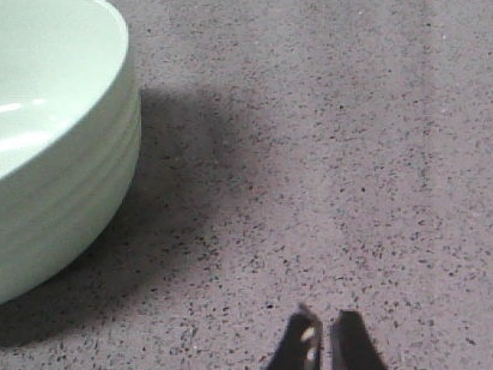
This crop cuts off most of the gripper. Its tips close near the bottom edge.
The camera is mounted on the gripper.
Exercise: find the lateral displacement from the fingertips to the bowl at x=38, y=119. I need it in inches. 6.6 in left
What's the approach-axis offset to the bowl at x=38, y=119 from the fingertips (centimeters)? 25.5 cm
